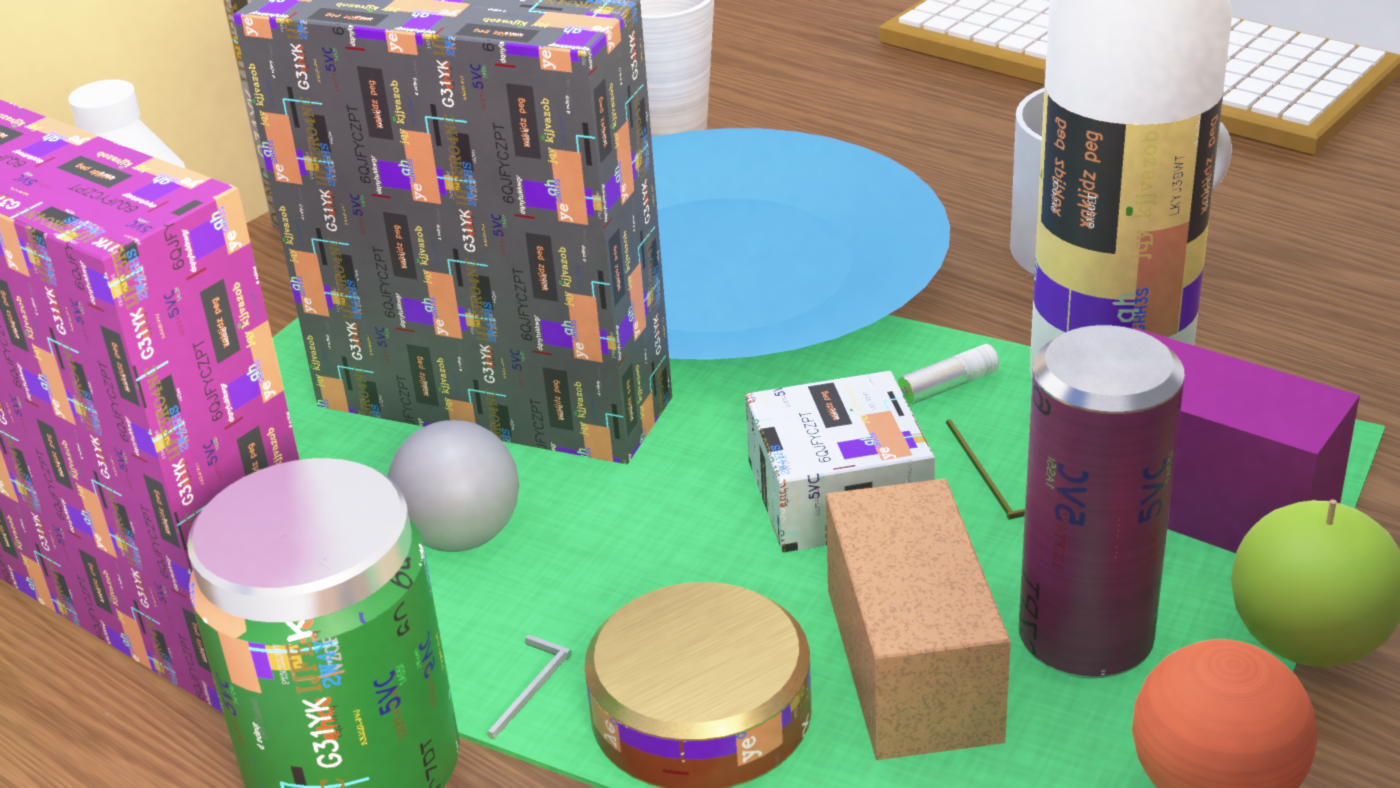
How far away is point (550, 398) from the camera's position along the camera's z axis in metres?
0.83

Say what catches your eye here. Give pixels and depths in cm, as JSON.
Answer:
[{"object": "ball", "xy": [456, 484], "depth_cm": 76.1}, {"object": "hex key", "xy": [535, 683], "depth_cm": 72.0}]

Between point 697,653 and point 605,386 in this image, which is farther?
point 605,386

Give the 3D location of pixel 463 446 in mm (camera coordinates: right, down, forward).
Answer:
(-99, 22, 768)

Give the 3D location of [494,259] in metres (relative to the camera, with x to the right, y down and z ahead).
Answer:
(-0.090, -0.059, 0.801)

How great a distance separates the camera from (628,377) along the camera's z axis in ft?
2.70

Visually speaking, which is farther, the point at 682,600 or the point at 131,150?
the point at 682,600

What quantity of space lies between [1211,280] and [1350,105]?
203 mm

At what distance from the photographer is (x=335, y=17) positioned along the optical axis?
2.518 feet

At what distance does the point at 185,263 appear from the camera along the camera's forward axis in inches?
24.74

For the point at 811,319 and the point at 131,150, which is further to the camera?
the point at 811,319

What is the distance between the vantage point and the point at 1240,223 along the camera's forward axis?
99.4 centimetres

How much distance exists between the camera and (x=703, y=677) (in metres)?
0.67

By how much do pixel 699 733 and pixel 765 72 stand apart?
0.63 m

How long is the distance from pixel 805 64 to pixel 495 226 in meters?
0.46

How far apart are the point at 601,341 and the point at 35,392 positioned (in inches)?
9.43

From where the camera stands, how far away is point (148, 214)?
62.3 centimetres

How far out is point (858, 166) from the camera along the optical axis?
102.9 centimetres
